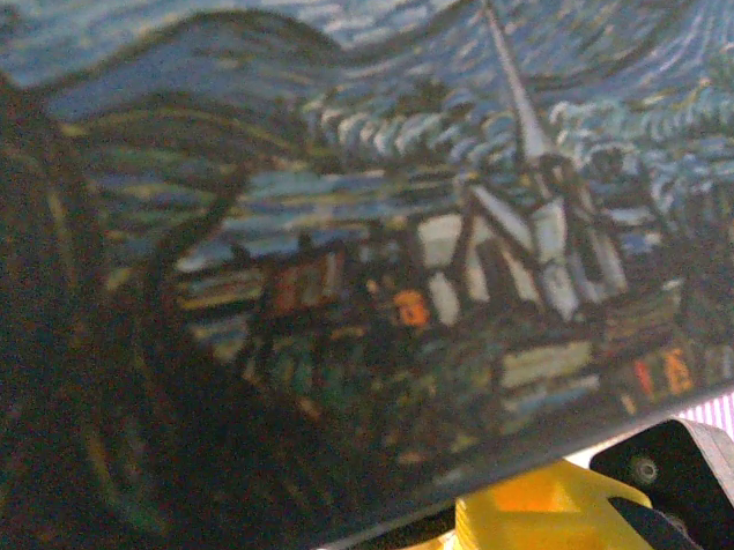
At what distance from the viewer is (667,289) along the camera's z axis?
2.69 inches

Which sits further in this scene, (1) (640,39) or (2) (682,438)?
(2) (682,438)

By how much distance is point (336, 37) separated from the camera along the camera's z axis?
2.51 inches

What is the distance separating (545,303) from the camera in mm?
65

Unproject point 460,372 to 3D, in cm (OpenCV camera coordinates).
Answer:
(1.2, 1.3, 6.0)

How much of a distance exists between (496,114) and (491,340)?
0.03 m

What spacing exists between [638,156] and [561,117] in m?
0.01

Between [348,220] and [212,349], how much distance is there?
24 mm

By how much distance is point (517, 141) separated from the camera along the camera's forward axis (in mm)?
69

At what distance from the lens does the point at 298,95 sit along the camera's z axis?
0.205ft

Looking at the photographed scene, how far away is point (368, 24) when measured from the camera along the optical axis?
0.212 feet

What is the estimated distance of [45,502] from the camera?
47 millimetres

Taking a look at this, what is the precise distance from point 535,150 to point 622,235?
18mm

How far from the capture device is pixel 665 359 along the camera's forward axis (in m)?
0.07

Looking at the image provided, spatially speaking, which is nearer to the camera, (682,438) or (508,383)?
(508,383)

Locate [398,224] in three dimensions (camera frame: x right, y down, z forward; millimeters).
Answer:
(4, -7, 63)
